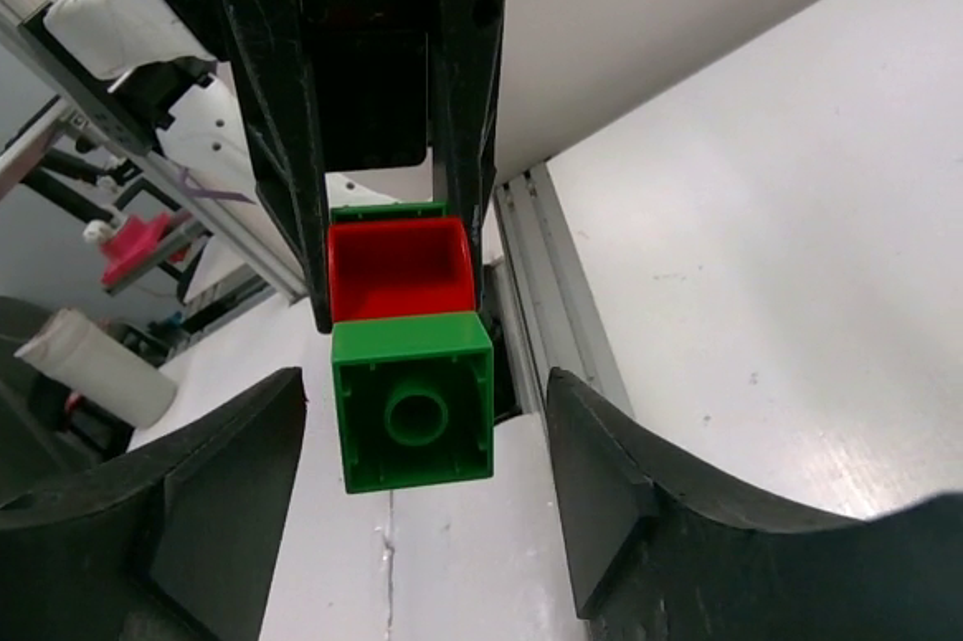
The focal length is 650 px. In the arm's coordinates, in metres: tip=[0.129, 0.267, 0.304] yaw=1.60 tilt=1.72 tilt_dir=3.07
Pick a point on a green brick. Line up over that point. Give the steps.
Green brick: at (413, 377)
Going straight down, the gripper lands at: (423, 382)
Offset right in the picture: about 0.007 m
Offset up in the picture: about -0.012 m
Picture right, in the arm's axes = (cos(yaw), sin(yaw)) = (cos(1.60), sin(1.60)) = (-0.029, 1.000)
Picture up, in the arm's axes = (-sin(yaw), cos(yaw)) = (-1.000, -0.029)
Move = offset right * picture right + offset up * picture up = 0.007 * (-0.029, 1.000) + (-0.012) * (-1.000, -0.029) = (0.012, 0.007) m
Goal = tip + move = (0.129, 0.267) + (0.012, 0.007) = (0.141, 0.274) m
Length of the move = sqrt(0.012^2 + 0.007^2) = 0.014 m
Lined up before moving (within 0.02 m)? 0.014 < 0.02, so yes
